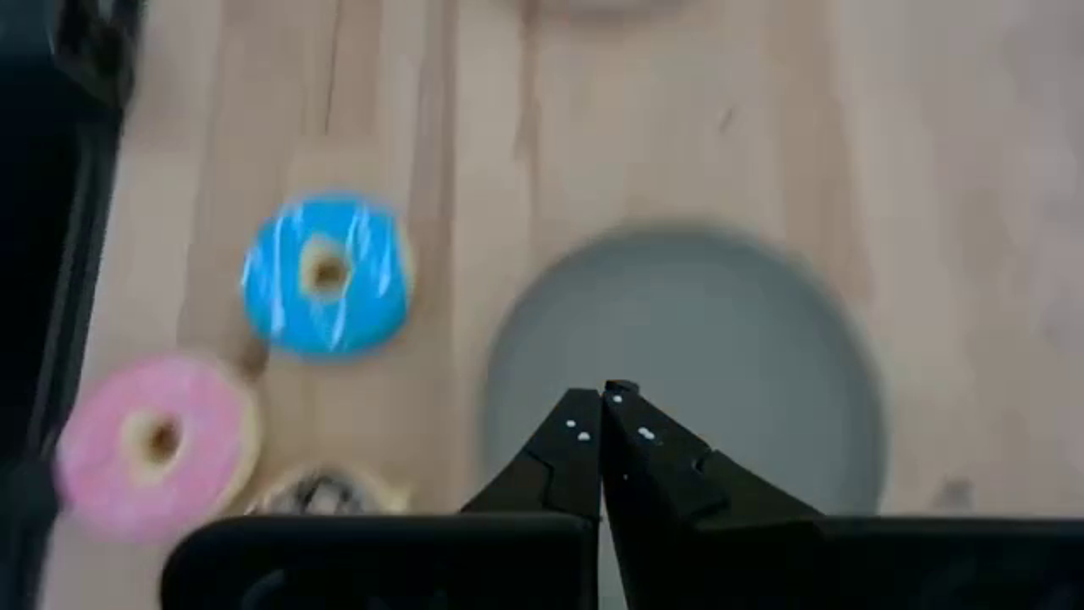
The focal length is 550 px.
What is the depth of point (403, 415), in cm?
27.4
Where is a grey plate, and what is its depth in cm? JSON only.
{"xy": [674, 310], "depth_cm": 28.9}
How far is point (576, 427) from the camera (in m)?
0.083
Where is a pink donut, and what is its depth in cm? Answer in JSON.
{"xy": [160, 438], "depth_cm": 25.0}
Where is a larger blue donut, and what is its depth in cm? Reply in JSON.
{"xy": [332, 319], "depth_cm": 25.6}
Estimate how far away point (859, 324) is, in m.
0.297
